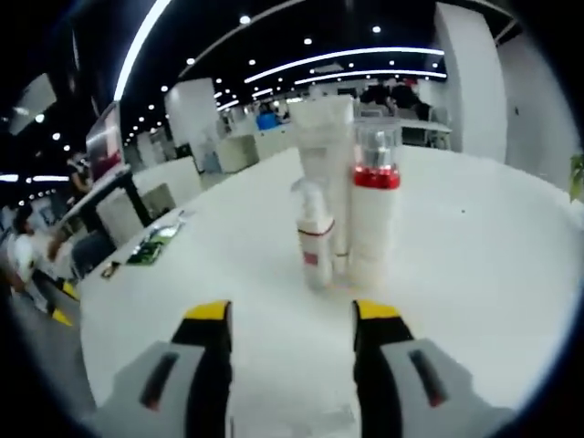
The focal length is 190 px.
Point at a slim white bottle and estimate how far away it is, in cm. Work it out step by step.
Location: (315, 223)
Edge pixels: (299, 235), (331, 231)
Size in pixels = √((331 − 299)² + (235 − 231)²) = 32 px
Actual size ≈ 2.8 cm
Depth = focal length × actual size ÷ size in pixels = 190 × 2.8 ÷ 32 = 16.6 cm
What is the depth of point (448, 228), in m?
0.231
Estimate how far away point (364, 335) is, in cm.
7.0
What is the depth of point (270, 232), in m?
0.315
